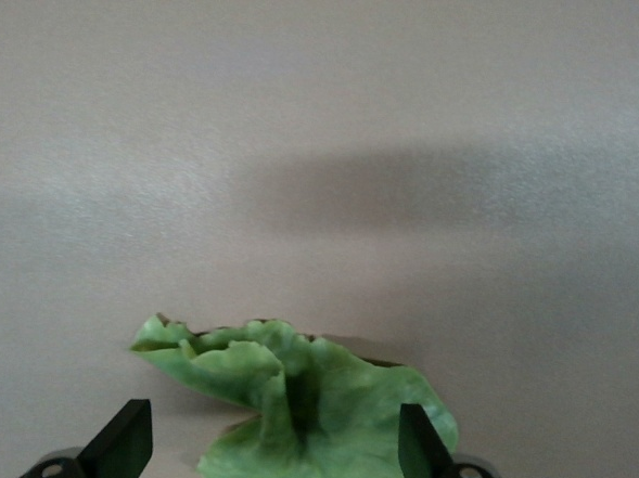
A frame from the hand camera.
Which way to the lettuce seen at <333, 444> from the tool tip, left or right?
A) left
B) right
B
